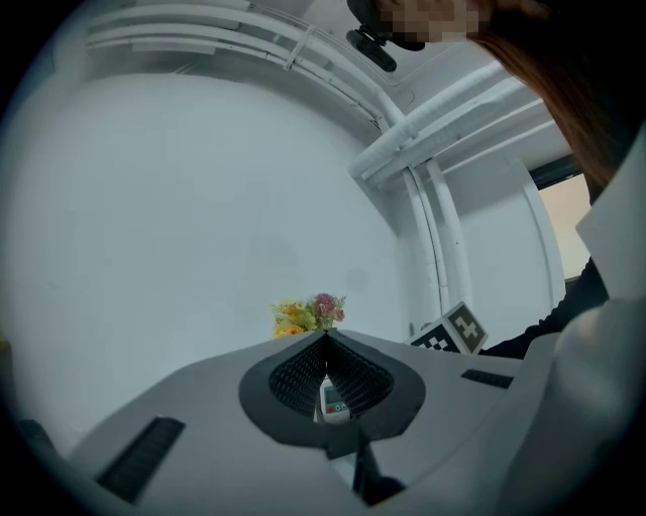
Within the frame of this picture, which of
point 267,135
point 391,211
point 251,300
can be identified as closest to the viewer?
point 251,300

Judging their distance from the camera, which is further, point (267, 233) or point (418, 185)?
point (418, 185)

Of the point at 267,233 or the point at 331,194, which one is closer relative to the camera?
the point at 267,233

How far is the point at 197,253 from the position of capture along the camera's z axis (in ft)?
1.489

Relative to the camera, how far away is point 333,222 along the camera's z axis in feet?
2.792

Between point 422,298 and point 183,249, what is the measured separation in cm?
147.4

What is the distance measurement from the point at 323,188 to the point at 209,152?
64.1cm

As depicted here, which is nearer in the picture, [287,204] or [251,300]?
[251,300]

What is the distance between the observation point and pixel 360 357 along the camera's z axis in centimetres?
6.8

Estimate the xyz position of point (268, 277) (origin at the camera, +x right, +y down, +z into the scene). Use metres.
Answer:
(-0.217, 0.083, 0.585)

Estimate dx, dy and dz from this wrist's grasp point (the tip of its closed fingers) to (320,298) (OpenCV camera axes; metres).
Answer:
(-0.017, 0.071, 0.333)

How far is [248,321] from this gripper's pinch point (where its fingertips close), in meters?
0.517

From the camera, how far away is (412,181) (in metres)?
0.957

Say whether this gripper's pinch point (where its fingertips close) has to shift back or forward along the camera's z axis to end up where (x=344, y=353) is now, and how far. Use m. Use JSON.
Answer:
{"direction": "back", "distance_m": 0.031}

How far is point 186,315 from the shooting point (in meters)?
0.388

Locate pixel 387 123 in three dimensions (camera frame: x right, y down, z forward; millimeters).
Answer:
(580, -1223, 1062)

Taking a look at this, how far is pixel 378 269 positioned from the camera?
98.4cm

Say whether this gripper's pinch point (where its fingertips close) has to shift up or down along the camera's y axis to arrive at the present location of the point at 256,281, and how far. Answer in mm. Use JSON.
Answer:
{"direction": "down", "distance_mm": 42}

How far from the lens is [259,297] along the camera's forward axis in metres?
0.547

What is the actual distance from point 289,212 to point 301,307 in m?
0.482

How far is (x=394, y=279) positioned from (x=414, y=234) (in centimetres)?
45.7

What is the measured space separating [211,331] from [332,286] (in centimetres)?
54.9

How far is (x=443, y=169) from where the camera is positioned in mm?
975

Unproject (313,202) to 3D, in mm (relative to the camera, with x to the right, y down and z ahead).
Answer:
(-55, -302, 803)

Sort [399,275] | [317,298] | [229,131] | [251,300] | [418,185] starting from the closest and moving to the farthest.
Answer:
1. [317,298]
2. [251,300]
3. [229,131]
4. [418,185]
5. [399,275]

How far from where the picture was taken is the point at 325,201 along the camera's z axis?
0.857 m

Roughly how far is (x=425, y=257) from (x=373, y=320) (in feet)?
1.676
